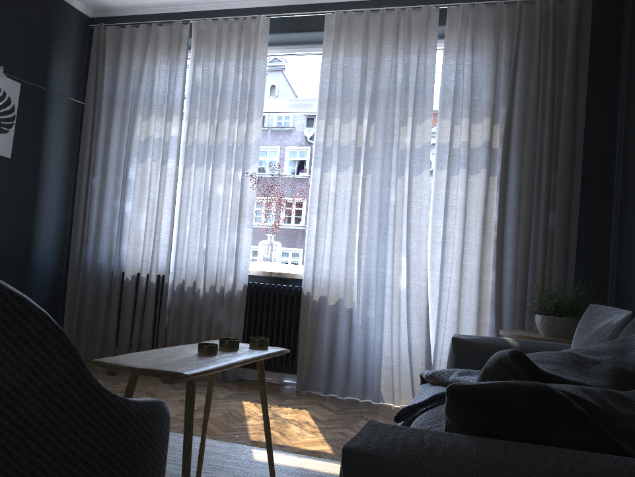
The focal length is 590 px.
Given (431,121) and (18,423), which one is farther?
(431,121)

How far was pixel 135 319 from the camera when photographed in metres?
4.64

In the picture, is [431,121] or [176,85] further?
[176,85]

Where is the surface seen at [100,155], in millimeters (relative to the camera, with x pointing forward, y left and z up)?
(4867, 1791, 680)

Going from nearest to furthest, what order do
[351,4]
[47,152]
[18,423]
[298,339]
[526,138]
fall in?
[18,423], [526,138], [298,339], [351,4], [47,152]

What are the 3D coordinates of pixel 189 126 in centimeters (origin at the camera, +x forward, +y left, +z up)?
(460, 99, 88)

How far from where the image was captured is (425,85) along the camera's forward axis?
4.10 meters

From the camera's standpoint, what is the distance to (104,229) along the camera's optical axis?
4.85m

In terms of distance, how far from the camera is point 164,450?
1073 mm

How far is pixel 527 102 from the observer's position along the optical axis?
153 inches

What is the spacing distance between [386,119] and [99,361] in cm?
302

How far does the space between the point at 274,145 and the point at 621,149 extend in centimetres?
256

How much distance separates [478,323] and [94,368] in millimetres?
2839

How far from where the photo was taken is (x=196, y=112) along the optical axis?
15.2 ft

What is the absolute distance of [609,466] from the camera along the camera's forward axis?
0.77m

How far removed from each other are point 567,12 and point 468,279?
1874mm

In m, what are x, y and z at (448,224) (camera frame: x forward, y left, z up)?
(3.94, -0.89, 0.09)

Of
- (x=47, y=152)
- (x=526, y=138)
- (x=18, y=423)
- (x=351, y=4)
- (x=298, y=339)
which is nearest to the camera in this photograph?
(x=18, y=423)

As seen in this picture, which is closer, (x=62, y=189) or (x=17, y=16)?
(x=17, y=16)

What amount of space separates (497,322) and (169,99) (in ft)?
9.87

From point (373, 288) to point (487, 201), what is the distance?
97cm

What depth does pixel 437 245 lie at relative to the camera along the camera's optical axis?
3.99 m

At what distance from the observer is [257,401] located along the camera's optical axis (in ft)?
12.3
